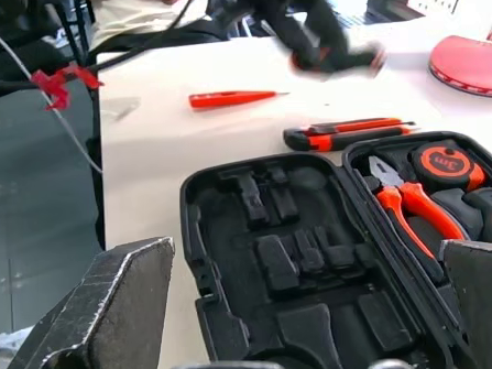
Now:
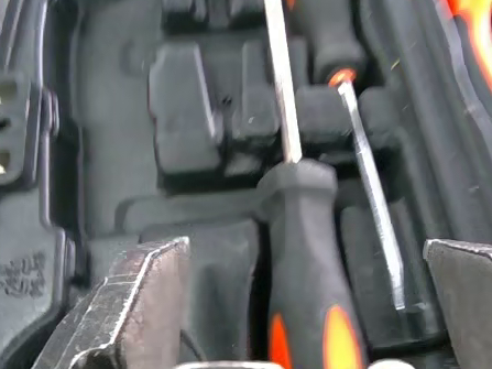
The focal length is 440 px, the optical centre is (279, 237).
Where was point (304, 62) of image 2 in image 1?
[325, 235]
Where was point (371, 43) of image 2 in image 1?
[353, 224]
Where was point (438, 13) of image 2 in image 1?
[379, 208]
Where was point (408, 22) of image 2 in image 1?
[368, 214]
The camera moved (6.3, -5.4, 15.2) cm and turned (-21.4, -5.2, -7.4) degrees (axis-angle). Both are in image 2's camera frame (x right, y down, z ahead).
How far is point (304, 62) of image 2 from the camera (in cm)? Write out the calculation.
Match in image 1: (325, 235)
Lens distortion: small
With the camera's turn undone = (325, 235) rotated by (21.4, 5.2, 7.4) degrees = (382, 71)
Shift in x = 382 − 304 = 78 px
Pixels from centre = 382 − 279 = 103 px
Depth = (focal length × move right − pixels from centre × move ahead) ÷ shift = (440 × 6.3 − 103 × 15.2) ÷ 78 = (2772 − 1565.6) ÷ 78 = 1206.4 ÷ 78 = 15.5 cm
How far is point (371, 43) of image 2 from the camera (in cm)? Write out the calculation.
Match in image 1: (353, 224)
Lens distortion: small
With the camera's turn undone = (353, 224) rotated by (21.4, 5.2, 7.4) degrees = (416, 62)
Shift in x = 416 − 371 = 45 px
Pixels from centre = 416 − 279 = 137 px
Depth = (focal length × move right − pixels from centre × move ahead) ÷ shift = (440 × 6.3 − 137 × 15.2) ÷ 45 = (2772 − 2082.4) ÷ 45 = 689.6 ÷ 45 = 15.3 cm
